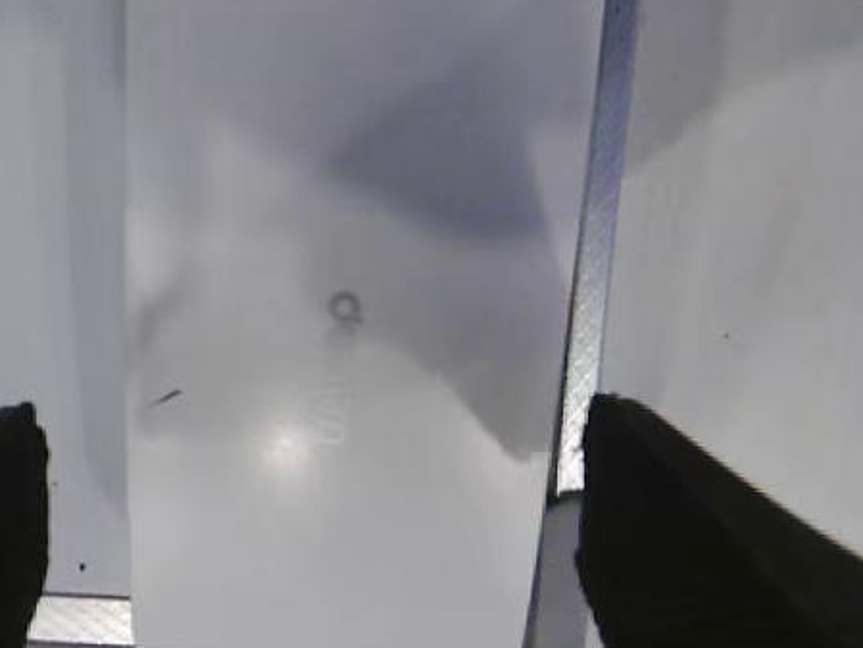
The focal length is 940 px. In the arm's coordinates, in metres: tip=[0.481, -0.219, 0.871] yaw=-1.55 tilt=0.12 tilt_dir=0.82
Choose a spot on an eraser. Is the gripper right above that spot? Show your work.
Eraser: at (352, 279)
Going straight down, the gripper lands at: (315, 403)
Error right in the image ≈ 0.004 m
Error up in the image ≈ 0.018 m
Image right, in the arm's axes = (cos(yaw), sin(yaw)) = (cos(-1.55), sin(-1.55)) = (0.021, -1.000)
Image up, in the arm's axes = (-sin(yaw), cos(yaw)) = (1.000, 0.021)
Move = error right * image right + error up * image up = 0.004 * (0.021, -1.000) + 0.018 * (1.000, 0.021) = (0.018, -0.004) m
Target = tip + move = (0.481, -0.219) + (0.018, -0.004) = (0.499, -0.223) m
Distance to move = sqrt(0.018^2 + (-0.004)^2) = 0.018 m
Lined up (within 0.02 m)? 0.018 < 0.02, so yes
